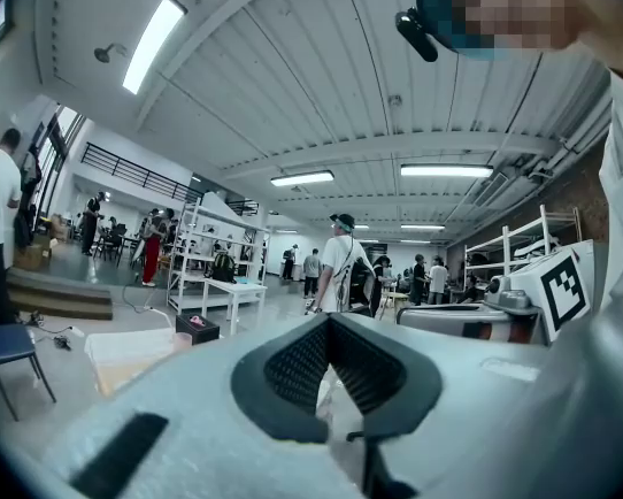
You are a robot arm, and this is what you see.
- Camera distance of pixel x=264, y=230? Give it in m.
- 4.16 metres
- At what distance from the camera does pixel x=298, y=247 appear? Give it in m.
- 5.32 metres
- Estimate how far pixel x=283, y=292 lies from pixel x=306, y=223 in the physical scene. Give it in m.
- 2.20 metres
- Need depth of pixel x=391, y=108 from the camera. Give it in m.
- 1.38 metres
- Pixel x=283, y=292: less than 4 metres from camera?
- no
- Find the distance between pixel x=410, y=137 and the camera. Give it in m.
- 1.65 metres
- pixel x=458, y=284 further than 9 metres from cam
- no
